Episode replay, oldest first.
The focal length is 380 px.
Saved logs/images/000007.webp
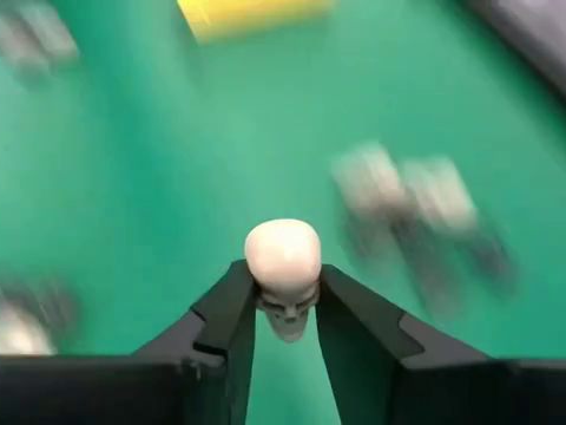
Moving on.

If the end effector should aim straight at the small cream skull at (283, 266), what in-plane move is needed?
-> Left: 0.3 centimeters and up: 1.2 centimeters.
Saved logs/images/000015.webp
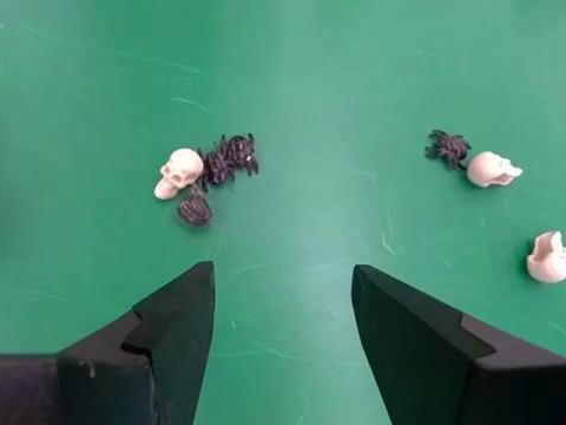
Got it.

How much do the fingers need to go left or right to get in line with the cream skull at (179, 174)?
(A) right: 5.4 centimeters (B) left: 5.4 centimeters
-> (B)
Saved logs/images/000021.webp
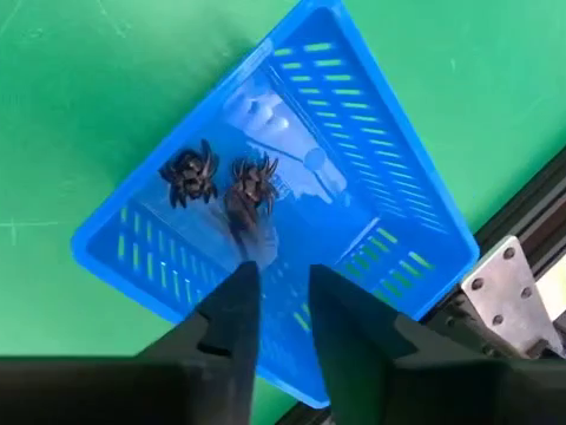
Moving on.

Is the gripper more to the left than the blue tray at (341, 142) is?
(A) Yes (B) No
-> (A)
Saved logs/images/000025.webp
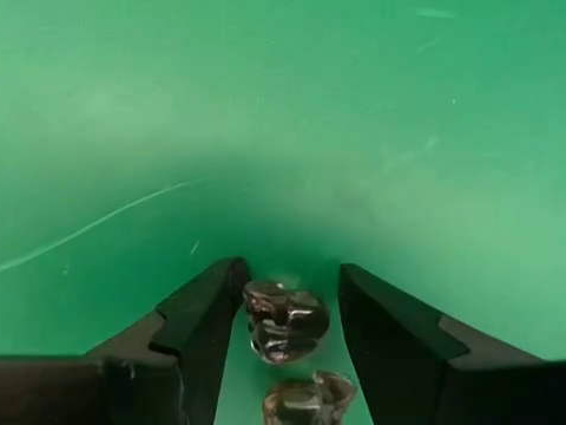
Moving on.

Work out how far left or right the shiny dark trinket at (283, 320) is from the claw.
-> Left: 0.3 centimeters.
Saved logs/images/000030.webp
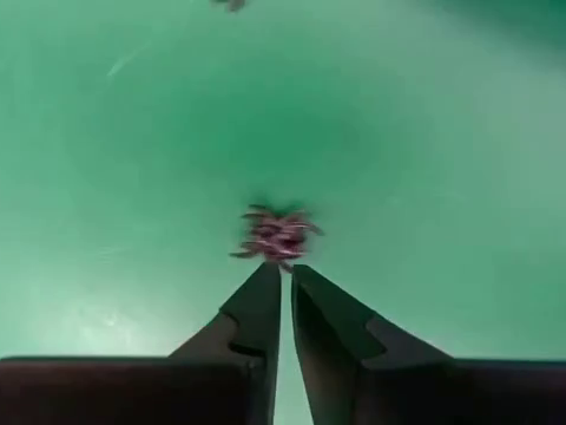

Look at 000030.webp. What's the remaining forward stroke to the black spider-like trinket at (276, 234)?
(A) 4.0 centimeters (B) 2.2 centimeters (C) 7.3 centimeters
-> (A)
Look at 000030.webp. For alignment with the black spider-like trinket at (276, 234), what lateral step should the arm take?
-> Left: 0.1 centimeters.
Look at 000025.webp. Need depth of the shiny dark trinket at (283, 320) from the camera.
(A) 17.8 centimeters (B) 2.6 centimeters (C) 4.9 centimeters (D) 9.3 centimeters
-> (D)
